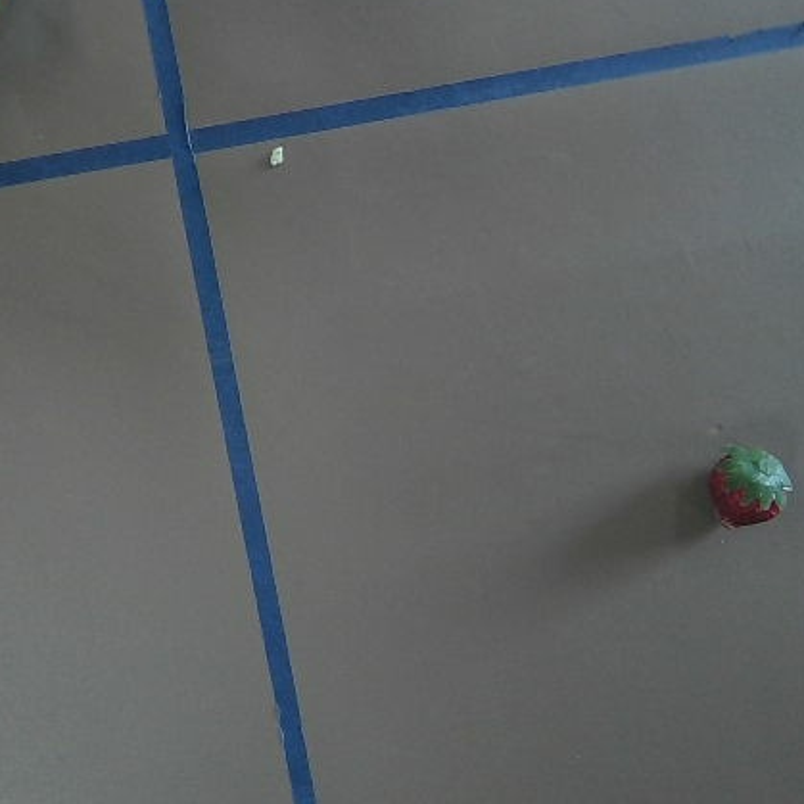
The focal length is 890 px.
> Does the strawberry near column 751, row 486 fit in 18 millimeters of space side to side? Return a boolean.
false
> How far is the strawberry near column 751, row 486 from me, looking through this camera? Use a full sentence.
The range from the camera to the strawberry near column 751, row 486 is 0.360 meters.
